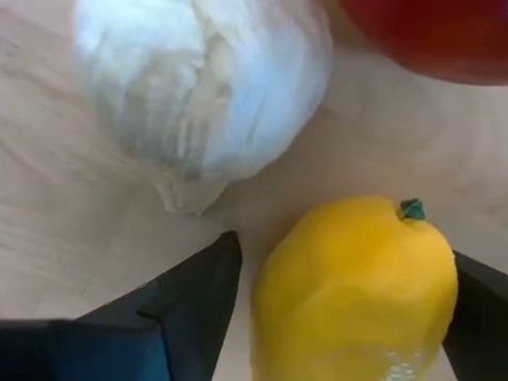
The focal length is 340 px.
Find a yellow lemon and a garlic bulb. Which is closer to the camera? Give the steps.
Yellow lemon: at (357, 286), depth ≈ 7.0 cm
Garlic bulb: at (198, 86), depth ≈ 5.0 cm
Depths: 5.0 < 7.0
Answer: garlic bulb
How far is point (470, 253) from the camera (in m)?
0.118
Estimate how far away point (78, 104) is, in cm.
8.6
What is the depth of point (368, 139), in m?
0.097
